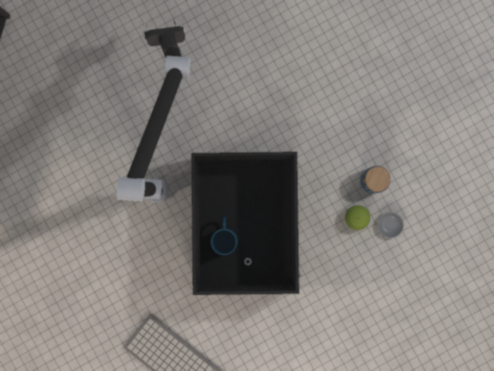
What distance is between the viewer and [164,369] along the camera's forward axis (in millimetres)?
2680

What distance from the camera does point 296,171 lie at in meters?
2.49

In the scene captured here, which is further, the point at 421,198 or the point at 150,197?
the point at 421,198

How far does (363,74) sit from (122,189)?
954 mm

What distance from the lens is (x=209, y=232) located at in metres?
2.70

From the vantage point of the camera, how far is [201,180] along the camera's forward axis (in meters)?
2.71

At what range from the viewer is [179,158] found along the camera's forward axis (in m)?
2.71

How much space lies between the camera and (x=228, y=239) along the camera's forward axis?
8.854 ft

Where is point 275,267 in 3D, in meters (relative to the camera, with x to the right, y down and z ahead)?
(0.088, 0.251, 2.699)

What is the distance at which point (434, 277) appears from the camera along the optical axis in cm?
269.7

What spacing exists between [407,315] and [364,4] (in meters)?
0.96

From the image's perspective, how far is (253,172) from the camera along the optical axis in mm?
2709

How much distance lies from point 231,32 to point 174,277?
0.78 metres

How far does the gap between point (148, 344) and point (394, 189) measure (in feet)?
2.90

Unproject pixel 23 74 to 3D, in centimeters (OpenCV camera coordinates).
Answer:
(-68.9, -34.2, 272.7)

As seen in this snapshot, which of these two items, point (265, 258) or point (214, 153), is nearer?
point (214, 153)

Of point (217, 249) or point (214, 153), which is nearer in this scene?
point (214, 153)

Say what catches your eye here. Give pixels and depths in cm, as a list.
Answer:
- bowl [390,225]: 269.9 cm
- jar [375,179]: 259.5 cm
